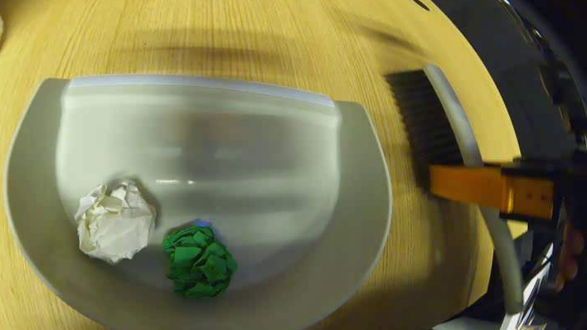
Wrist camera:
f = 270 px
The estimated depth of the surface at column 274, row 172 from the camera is fifteen centimetres.
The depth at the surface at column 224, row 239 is thirteen centimetres.
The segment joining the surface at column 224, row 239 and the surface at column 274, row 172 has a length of five centimetres.
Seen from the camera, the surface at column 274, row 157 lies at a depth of fifteen centimetres.
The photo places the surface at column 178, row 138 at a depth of thirteen centimetres.
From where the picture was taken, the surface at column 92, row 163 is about eleven centimetres away.
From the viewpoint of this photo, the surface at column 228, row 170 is fourteen centimetres away.
